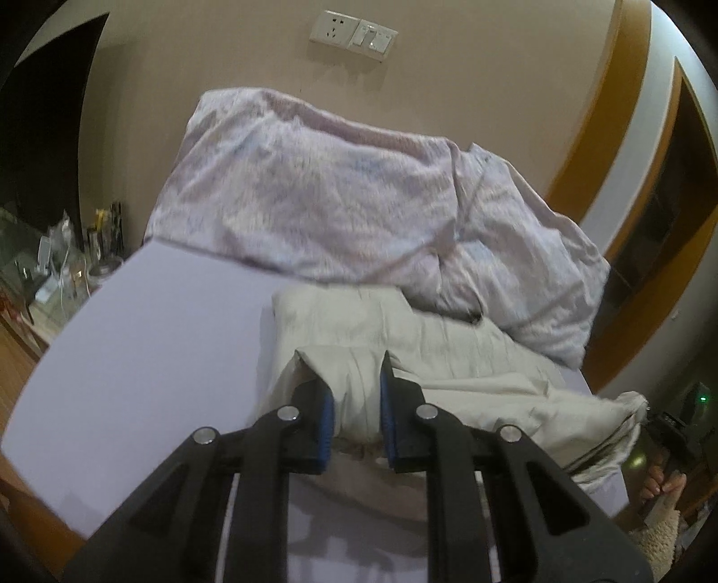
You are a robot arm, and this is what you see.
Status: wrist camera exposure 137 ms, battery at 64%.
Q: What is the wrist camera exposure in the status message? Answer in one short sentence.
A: The wrist camera exposure is 137 ms.
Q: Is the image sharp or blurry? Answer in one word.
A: Blurry
Q: Who is nearer to the camera, the crumpled pale pink duvet seen at (341, 193) or the cream quilted puffer jacket seen at (404, 332)? Tell me briefly.
A: Pretty sure it's the cream quilted puffer jacket.
Q: Let me know the depth of the pale lavender bed sheet seen at (147, 341). Report lengths in centimetres. Tell me briefly.
A: 27.3 cm from the camera.
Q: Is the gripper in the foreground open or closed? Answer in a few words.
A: Partly closed, with something between its jaws
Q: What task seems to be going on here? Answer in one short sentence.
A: A cream garment is being handled on a bed, possibly to fold it.
